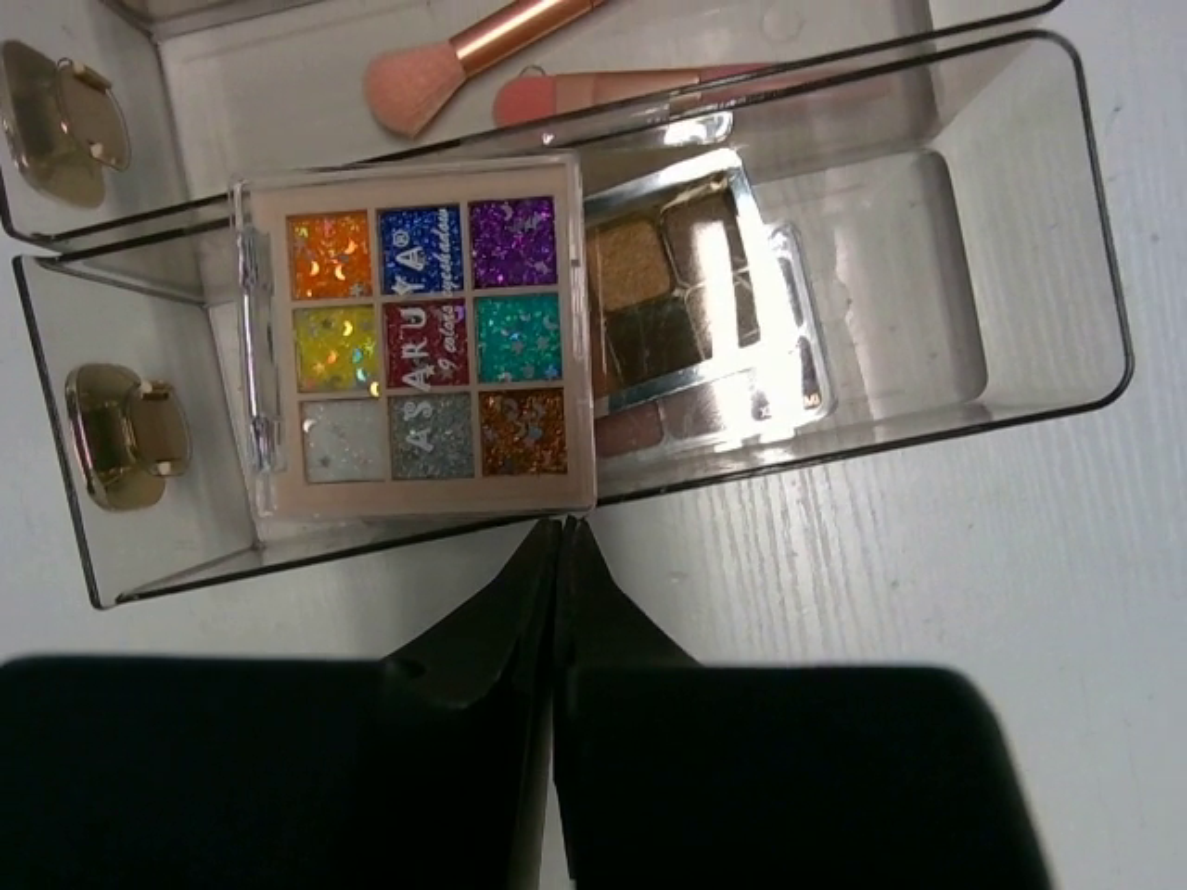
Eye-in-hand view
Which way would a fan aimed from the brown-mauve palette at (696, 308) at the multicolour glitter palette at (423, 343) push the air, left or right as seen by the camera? Left.
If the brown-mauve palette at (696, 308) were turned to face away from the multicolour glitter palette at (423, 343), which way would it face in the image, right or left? Right.
